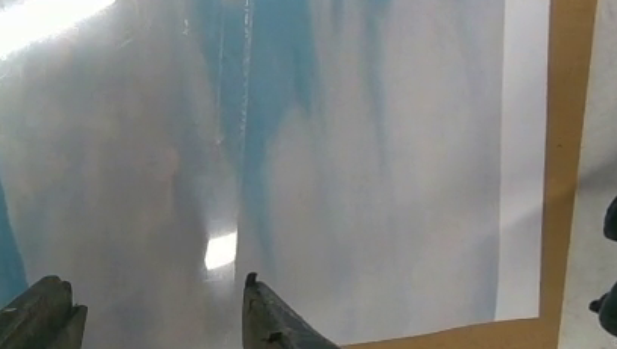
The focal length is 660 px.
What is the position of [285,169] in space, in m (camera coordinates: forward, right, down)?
(0.189, -0.007, -0.001)

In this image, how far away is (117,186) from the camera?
6.81 inches

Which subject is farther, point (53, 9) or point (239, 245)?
point (239, 245)

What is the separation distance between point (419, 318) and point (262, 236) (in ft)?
0.19

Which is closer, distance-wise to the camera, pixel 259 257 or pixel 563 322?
pixel 259 257

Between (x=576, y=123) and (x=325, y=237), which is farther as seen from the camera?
(x=576, y=123)

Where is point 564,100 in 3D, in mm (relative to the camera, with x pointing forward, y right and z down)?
(217, 75, -22)

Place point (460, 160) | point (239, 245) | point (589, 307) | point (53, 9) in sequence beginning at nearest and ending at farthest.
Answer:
point (53, 9) < point (239, 245) < point (460, 160) < point (589, 307)

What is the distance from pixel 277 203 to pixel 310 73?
0.04 meters

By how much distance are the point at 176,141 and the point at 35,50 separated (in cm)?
4.4

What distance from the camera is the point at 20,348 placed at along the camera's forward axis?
92 mm

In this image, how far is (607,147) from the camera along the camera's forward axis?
22.7 centimetres

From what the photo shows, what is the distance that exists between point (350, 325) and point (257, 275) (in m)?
0.04

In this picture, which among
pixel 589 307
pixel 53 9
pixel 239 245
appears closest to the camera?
pixel 53 9

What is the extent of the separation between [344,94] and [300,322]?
0.305 feet

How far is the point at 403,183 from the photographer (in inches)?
7.98

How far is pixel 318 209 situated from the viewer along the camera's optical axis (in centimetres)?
19.5

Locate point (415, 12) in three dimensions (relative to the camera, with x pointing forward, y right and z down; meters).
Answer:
(0.195, 0.029, -0.045)

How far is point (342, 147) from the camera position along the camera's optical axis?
0.637 feet

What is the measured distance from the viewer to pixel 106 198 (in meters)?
0.17

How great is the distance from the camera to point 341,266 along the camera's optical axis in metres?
0.20

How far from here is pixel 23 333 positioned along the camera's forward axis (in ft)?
0.32

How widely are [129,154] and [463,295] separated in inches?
4.48
